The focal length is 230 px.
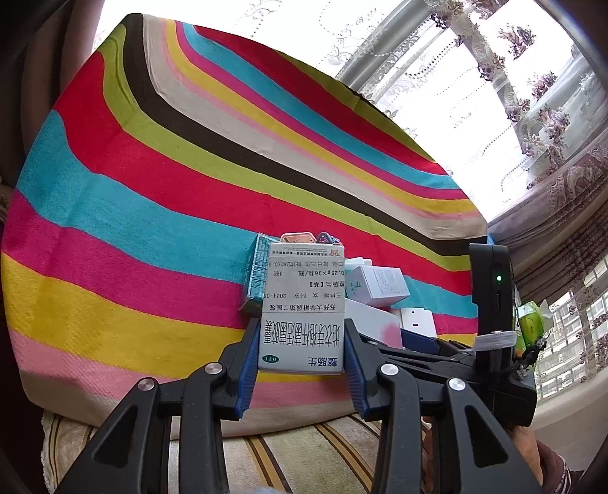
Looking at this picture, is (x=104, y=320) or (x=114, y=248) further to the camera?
(x=114, y=248)

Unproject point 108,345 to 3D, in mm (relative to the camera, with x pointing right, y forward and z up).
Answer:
(-129, 111, -55)

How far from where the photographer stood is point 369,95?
1.624ft

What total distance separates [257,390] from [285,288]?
0.353 ft

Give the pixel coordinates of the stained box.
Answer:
(374, 319)

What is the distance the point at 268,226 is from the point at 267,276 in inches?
6.13

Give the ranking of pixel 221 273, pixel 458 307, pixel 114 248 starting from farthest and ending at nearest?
pixel 458 307 → pixel 221 273 → pixel 114 248

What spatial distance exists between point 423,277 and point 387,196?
21.6cm

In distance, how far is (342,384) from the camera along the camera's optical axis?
0.681 feet

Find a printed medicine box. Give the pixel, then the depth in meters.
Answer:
(304, 304), 0.109 meters

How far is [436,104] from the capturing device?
489 mm

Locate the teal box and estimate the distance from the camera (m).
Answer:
(258, 274), 0.190 m

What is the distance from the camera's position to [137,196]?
17.4 cm

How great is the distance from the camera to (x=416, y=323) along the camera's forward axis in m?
0.263

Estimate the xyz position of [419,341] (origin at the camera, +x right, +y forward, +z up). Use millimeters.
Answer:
(127, 216, -83)

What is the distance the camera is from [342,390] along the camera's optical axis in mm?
204

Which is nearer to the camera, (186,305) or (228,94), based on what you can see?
(186,305)

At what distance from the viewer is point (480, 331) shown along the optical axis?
0.104 meters

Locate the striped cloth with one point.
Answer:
(133, 213)

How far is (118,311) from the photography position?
0.128m

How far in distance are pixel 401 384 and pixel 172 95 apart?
1.247 feet
